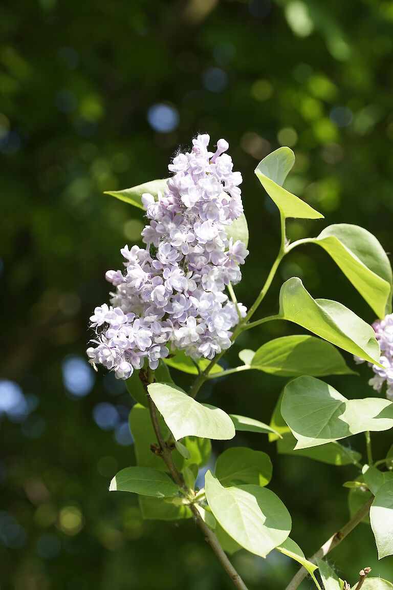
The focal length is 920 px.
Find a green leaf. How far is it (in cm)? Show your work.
Position in the image: (328, 320)
Edges: (280, 291), (378, 352)
Apparent span = √((378 − 280)² + (352 − 291)²) = 115 px
True span ≈ 7.0 cm
Depth = focal length × true span ÷ apparent span = 920 × 7.0 ÷ 115 = 56.0 cm
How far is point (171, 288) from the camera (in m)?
0.56
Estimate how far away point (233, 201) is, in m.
0.58
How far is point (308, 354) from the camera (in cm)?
65.3
